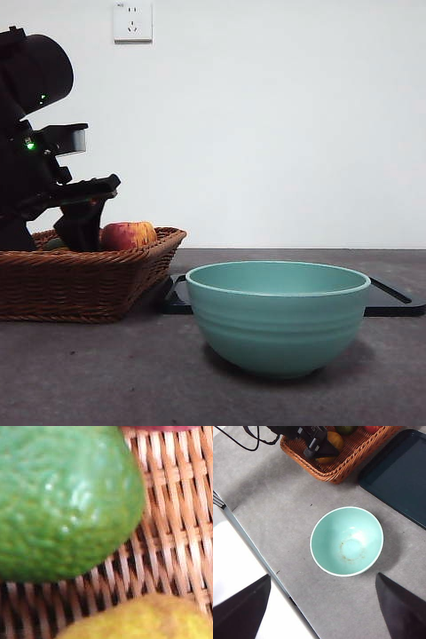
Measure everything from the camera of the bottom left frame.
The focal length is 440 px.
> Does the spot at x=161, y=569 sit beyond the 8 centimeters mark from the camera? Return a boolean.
true
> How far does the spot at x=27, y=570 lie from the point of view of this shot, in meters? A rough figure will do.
roughly 0.11 meters
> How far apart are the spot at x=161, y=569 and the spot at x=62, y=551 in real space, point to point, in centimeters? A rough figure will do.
roughly 5 centimeters
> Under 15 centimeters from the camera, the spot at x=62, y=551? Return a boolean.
true
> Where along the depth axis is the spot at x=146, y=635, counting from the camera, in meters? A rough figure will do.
roughly 0.10 meters
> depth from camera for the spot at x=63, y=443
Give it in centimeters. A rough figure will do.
roughly 11 centimeters
